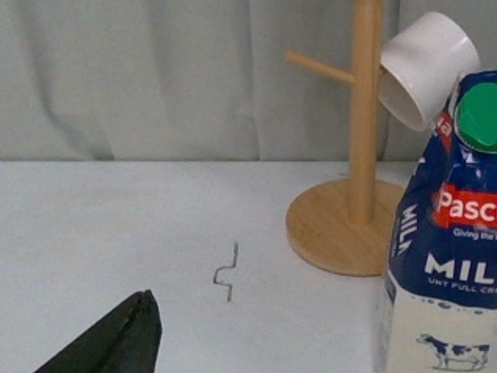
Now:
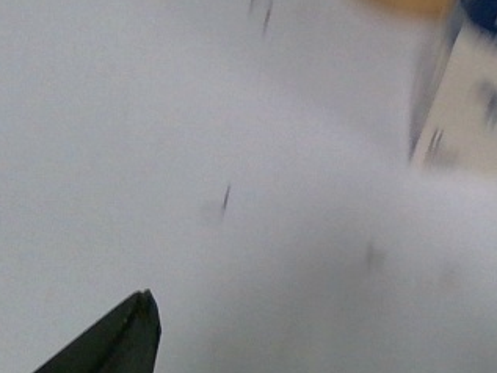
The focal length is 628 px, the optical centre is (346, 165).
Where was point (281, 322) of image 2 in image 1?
out of view
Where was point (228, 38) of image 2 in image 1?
[194, 320]
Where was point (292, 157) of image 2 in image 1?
out of view
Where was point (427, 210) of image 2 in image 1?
out of view
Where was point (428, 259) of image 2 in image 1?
out of view
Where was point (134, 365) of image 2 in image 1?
on the gripper
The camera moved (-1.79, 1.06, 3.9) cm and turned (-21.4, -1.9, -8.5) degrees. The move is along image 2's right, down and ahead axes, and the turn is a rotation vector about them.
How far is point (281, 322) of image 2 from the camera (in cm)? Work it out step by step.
In image 1: out of view, so can't triangulate
Depth ≈ 32.0 cm
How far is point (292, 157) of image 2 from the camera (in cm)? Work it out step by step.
In image 1: out of view, so can't triangulate
Depth ≈ 39.5 cm
